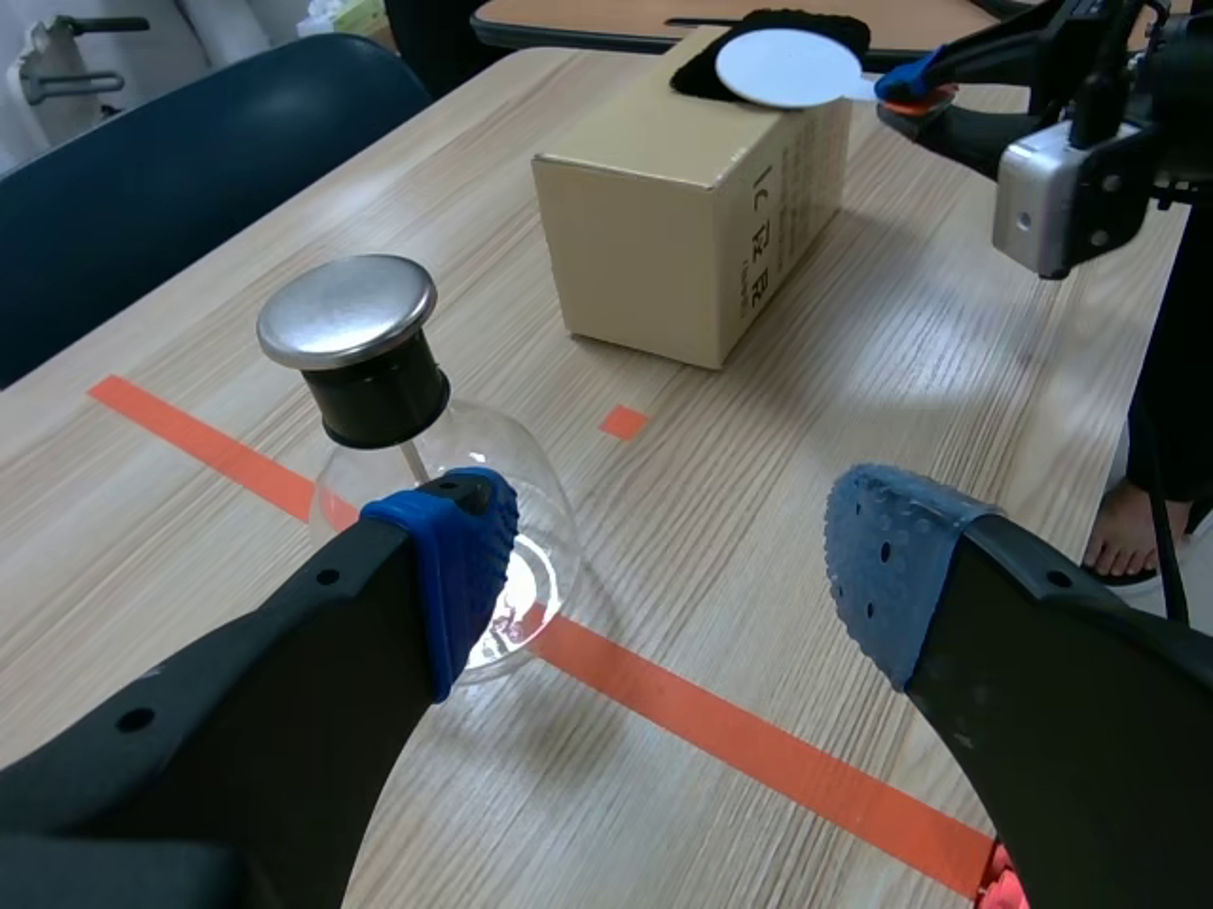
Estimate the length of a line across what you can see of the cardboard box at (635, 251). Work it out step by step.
Physical span ≈ 14.2 cm
Edge pixels: (576, 333), (744, 104)
Span in the image = √((744 − 576)² + (333 − 104)²) = 284 px
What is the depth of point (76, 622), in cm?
33.5
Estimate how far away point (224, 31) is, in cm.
216.9
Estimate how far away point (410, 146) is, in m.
0.61
